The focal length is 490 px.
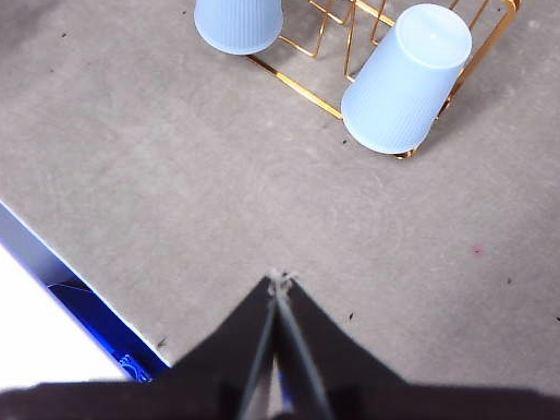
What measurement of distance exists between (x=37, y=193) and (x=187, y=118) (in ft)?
0.494

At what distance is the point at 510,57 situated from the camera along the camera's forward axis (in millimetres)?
514

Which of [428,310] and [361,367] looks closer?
[361,367]

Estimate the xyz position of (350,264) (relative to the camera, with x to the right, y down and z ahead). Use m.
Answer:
(0.063, 0.049, 0.443)

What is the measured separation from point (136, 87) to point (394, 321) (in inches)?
12.86

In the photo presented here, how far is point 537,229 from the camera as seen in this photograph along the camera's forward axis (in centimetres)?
46.3

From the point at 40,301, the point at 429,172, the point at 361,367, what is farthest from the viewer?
the point at 429,172

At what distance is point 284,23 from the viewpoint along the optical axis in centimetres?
51.0

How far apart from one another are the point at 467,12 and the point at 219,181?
329mm

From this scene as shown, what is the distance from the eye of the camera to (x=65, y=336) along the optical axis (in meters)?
0.417

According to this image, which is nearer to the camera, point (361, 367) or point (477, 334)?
point (361, 367)

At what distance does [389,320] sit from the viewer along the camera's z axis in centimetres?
43.1

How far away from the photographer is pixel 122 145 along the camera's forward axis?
46.0 centimetres

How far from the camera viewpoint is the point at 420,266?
44.6cm

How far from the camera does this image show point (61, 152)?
1.489 feet

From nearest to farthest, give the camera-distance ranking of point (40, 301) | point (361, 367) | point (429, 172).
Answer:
point (361, 367)
point (40, 301)
point (429, 172)

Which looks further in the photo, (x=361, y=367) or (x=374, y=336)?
(x=374, y=336)

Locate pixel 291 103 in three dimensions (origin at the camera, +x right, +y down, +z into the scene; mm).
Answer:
(11, -106, 485)

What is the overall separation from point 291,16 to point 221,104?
4.97 inches

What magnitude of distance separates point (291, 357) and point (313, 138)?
0.389 meters

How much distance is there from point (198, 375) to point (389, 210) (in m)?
0.397

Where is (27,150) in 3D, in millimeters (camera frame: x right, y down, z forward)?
(-231, -55, 452)

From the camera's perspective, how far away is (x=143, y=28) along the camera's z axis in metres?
0.498
